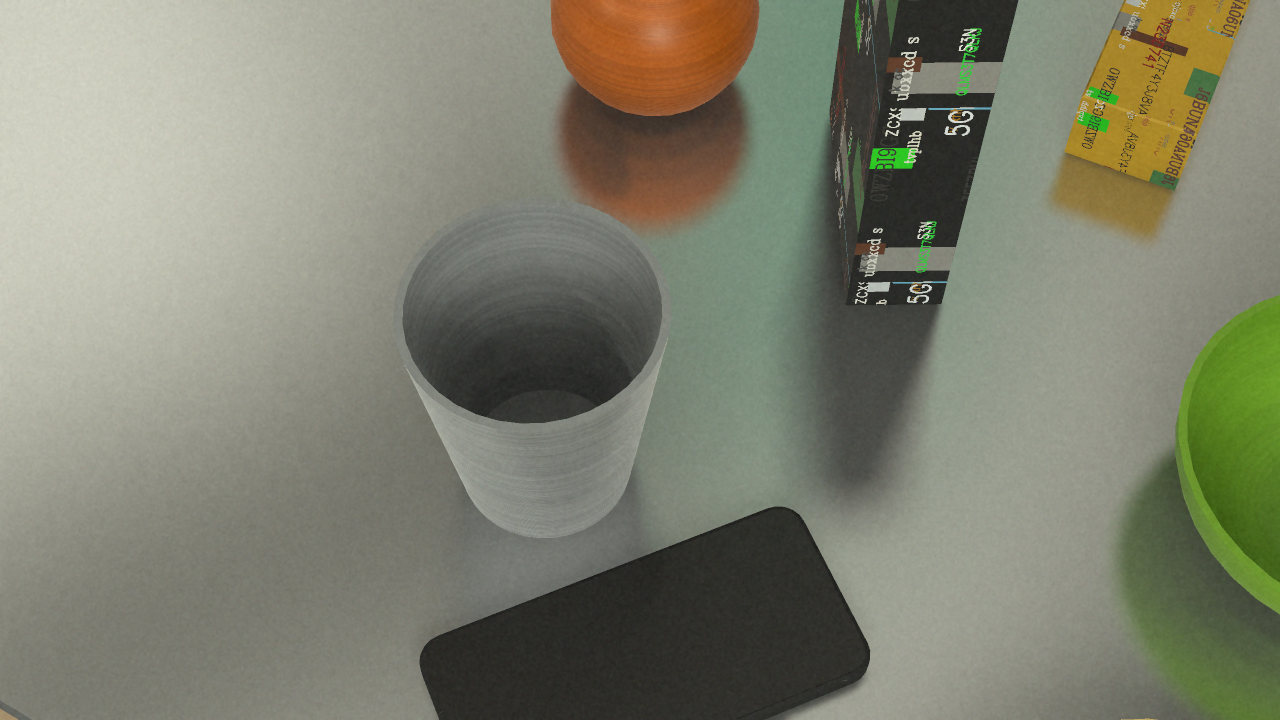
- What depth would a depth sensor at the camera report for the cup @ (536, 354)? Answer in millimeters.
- approx. 682 mm
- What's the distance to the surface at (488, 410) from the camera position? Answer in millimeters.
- approx. 692 mm
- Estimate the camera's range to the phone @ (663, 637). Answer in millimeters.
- approx. 643 mm
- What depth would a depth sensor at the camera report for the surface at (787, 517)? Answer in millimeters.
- approx. 667 mm
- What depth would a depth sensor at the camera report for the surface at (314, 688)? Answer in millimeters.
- approx. 642 mm
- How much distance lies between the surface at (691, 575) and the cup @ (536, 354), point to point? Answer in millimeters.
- approx. 100 mm
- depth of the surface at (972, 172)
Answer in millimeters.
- approx. 650 mm
